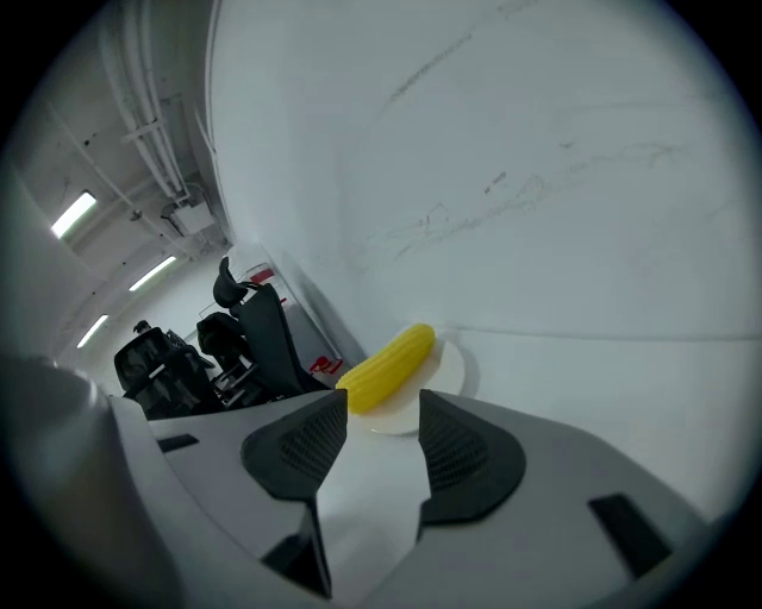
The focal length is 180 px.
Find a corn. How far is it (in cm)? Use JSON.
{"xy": [372, 381], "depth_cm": 20.7}
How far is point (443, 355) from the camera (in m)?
0.240
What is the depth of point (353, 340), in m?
0.736
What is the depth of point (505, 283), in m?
0.187
